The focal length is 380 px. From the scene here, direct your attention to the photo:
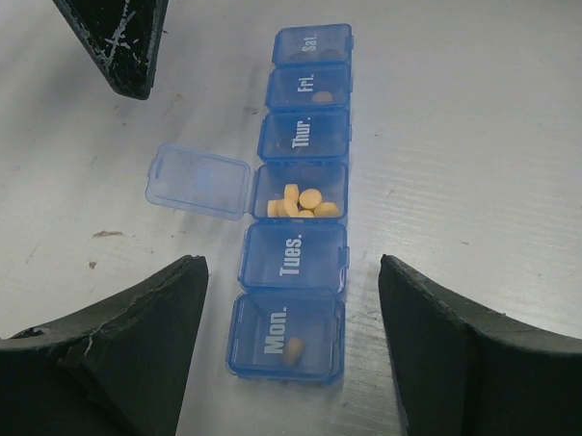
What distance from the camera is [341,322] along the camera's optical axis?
4.96 inches

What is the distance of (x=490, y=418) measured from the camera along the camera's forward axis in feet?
0.214

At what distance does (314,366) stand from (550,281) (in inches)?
3.79

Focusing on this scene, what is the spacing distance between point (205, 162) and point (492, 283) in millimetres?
124

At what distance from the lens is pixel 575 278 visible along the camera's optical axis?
0.460ft

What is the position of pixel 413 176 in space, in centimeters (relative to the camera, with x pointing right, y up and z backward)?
(5.6, 1.9, -17.1)

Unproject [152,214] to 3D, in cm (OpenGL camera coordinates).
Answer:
(-6.8, 0.2, -18.5)

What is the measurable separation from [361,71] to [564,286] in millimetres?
139

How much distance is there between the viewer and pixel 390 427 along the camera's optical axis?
128mm

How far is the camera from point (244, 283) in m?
0.137

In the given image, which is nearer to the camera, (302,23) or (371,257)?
(371,257)

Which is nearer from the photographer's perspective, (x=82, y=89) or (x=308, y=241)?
(x=308, y=241)

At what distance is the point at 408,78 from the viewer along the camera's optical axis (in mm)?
198

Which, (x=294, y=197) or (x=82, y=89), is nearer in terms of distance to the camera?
(x=294, y=197)

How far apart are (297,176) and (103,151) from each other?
122 millimetres

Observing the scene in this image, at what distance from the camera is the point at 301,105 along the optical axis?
0.563 feet

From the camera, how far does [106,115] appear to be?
0.224 m
